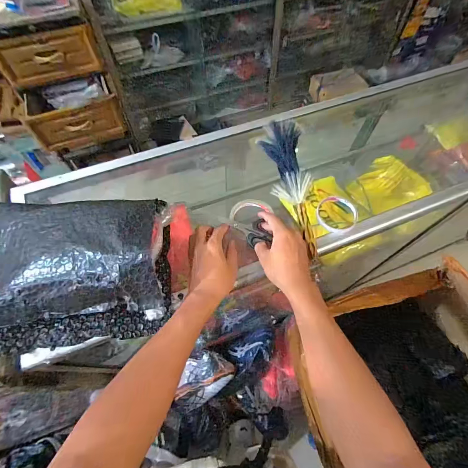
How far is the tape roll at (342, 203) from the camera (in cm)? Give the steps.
Opposite edges: (316, 214), (358, 214)
Actual span ≈ 8.6 cm
Apparent span = 358 − 316 = 42 px
Focal length ≈ 280 px
Distance from the camera = focal length × actual span ÷ apparent span = 280 × 8.6 ÷ 42 = 57.3 cm
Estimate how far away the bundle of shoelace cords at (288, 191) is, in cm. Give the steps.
Opposite edges: (276, 121), (311, 259)
Actual span ≈ 29.3 cm
Apparent span = √((311 − 276)² + (259 − 121)²) = 142 px
Distance from the camera = focal length × actual span ÷ apparent span = 280 × 29.3 ÷ 142 = 57.8 cm
